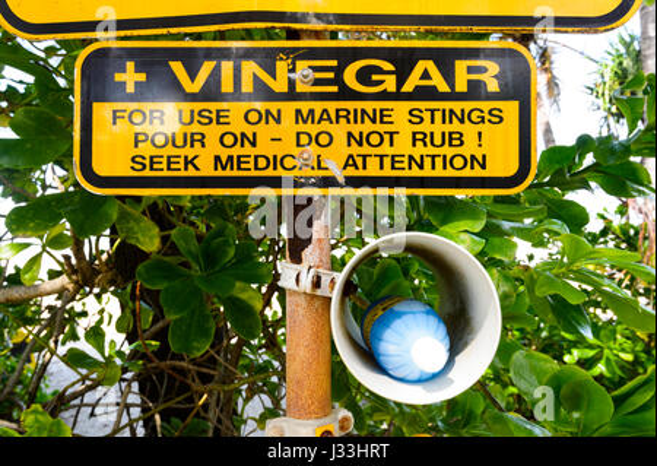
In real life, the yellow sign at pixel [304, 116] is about 17 inches long.
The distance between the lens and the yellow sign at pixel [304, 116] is 25 inches.
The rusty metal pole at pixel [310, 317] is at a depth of 25 inches.
